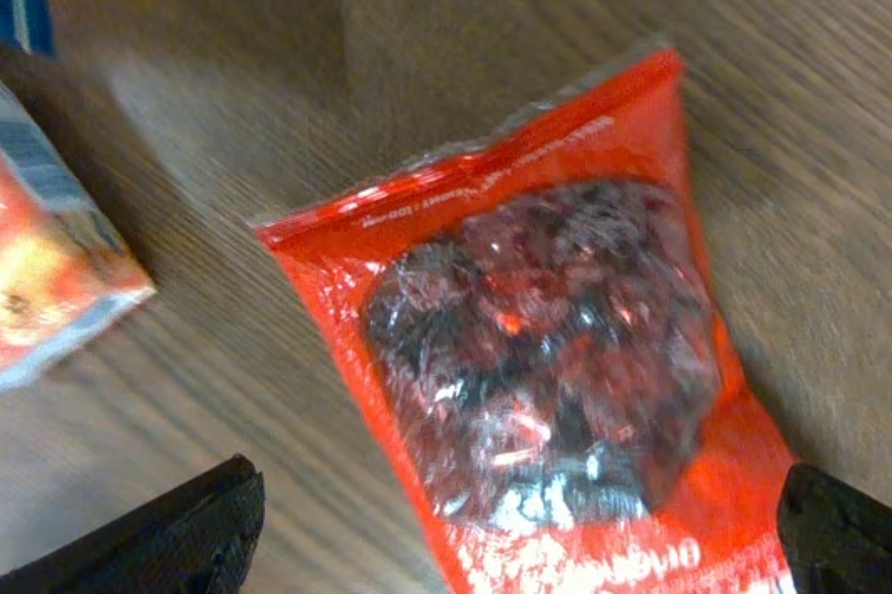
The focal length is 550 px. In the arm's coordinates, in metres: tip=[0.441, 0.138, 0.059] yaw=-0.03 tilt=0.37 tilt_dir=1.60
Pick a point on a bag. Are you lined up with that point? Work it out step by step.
Bag: pixel (498, 274)
Where the gripper would land: (521, 435)
Gap right in the picture ≈ -0.005 m
Gap up in the picture ≈ 0.037 m
Picture right, in the arm's axes = (cos(yaw), sin(yaw)) = (cos(-0.03), sin(-0.03)) = (1.000, -0.030)
Picture up, in the arm's axes = (-sin(yaw), cos(yaw)) = (0.030, 1.000)
Move = gap right × picture right + gap up × picture up = -0.005 × (1.000, -0.030) + 0.037 × (0.030, 1.000) = (-0.004, 0.037) m
New position = tip + move = (0.441, 0.138) + (-0.004, 0.037) = (0.437, 0.175) m
Length of the move = √((-0.004)² + 0.037²) = 0.037 m
Lined up (within 0.02 m)? 0.037 ≥ 0.02, so no
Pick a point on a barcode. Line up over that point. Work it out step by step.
Barcode: pixel (37, 163)
Where the gripper would land: (521, 435)
Gap right in the picture ≈ -0.130 m
Gap up in the picture ≈ 0.065 m
Picture right, in the arm's axes = (cos(yaw), sin(yaw)) = (cos(-0.03), sin(-0.03)) = (1.000, -0.030)
Picture up, in the arm's axes = (-sin(yaw), cos(yaw)) = (0.030, 1.000)
Move = gap right × picture right + gap up × picture up = -0.130 × (1.000, -0.030) + 0.065 × (0.030, 1.000) = (-0.128, 0.069) m
New position = tip + move = (0.441, 0.138) + (-0.128, 0.069) = (0.313, 0.207) m
Length of the move = √((-0.128)² + 0.069²) = 0.145 m
Lined up already (within 0.02 m)? 0.145 ≥ 0.02, so no
